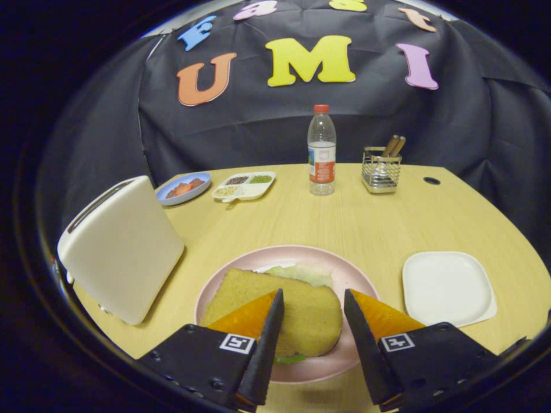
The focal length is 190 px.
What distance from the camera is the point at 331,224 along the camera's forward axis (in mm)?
325

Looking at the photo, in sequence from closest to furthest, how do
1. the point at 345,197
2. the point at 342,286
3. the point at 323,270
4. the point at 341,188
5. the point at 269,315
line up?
the point at 269,315, the point at 342,286, the point at 323,270, the point at 345,197, the point at 341,188

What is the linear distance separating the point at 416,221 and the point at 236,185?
0.449m

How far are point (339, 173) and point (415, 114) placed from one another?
495 millimetres

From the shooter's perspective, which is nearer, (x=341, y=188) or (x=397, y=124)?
(x=341, y=188)

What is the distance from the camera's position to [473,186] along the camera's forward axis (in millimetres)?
524

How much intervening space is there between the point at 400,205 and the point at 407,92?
61.0 centimetres

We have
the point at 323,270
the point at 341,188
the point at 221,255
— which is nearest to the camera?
the point at 323,270

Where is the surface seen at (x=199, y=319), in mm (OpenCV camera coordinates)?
(-91, 132, 150)

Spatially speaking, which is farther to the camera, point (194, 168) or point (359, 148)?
point (194, 168)

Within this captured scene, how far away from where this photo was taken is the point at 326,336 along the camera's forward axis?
10.0 centimetres

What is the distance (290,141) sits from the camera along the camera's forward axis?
2.362 feet

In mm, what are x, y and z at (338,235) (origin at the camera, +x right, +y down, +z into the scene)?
(103, 56, 293)

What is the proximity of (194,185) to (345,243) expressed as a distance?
0.493 meters

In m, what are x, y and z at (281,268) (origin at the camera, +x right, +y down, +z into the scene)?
(0.005, 0.089, 0.226)

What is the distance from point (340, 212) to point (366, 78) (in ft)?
2.156

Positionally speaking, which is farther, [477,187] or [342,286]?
[477,187]

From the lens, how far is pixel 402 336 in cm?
4.9

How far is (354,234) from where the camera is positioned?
29.1 centimetres

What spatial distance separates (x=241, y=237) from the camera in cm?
32.7

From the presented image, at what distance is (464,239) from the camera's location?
20.4 cm

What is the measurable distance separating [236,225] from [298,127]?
0.539 meters

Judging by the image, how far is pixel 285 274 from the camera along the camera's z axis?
0.212 meters
